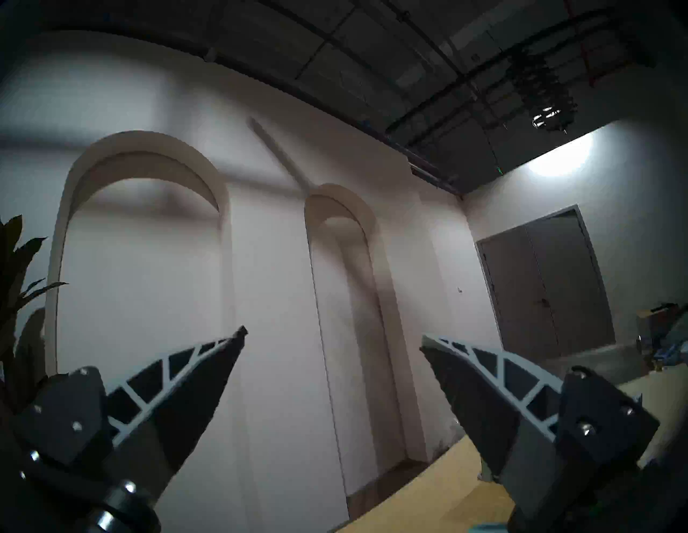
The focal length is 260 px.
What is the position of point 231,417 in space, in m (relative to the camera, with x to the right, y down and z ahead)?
(-0.543, 0.787, 1.255)

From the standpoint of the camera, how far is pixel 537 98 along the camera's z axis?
4.963 ft

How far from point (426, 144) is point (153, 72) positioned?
13.401 ft

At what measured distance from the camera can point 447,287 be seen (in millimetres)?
3217

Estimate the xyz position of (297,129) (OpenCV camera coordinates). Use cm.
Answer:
(-31.7, -106.7, 200.0)

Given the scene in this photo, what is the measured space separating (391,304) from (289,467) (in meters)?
1.364

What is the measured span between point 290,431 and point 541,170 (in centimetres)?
453.1

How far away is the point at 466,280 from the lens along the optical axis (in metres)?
3.619

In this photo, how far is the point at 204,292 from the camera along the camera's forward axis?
1.373 metres

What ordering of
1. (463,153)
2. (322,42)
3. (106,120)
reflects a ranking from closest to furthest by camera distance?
(106,120)
(322,42)
(463,153)

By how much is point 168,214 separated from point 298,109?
4.588 ft

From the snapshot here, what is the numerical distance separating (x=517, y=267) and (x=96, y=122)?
15.566ft

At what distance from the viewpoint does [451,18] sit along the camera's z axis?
2039 millimetres

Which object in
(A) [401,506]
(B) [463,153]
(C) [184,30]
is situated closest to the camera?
(A) [401,506]

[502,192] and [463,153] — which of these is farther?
[463,153]

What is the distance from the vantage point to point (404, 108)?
9.993 ft

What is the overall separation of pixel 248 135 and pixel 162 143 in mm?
546

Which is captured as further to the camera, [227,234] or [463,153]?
[463,153]

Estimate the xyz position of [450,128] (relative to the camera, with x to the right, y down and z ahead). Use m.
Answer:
(1.821, -2.202, 3.958)

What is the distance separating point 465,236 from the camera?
13.503 feet

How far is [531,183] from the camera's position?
356.7cm

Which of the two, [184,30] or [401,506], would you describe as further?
[184,30]

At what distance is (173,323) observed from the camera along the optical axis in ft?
4.043
